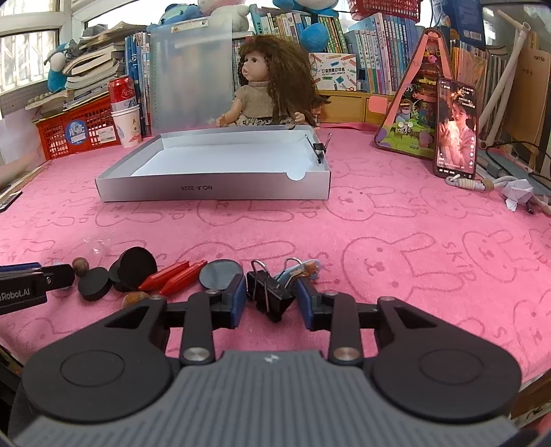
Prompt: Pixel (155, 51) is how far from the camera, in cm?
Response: 50.8 cm

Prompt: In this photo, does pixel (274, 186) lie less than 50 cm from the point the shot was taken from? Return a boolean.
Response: true

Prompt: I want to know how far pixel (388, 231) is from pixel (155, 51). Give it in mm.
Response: 666 mm

